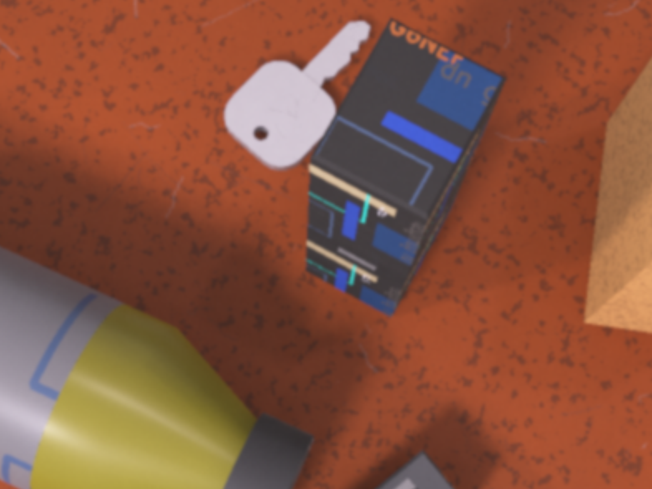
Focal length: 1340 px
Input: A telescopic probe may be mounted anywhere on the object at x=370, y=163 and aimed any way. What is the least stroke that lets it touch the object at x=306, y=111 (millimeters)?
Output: about 13 millimeters
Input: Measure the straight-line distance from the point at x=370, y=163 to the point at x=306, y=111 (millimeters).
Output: about 102 millimeters
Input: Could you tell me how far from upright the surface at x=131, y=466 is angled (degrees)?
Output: about 55 degrees
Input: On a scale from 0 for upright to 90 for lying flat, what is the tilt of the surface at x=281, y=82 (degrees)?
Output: about 90 degrees
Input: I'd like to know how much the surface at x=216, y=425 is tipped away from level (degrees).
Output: about 34 degrees
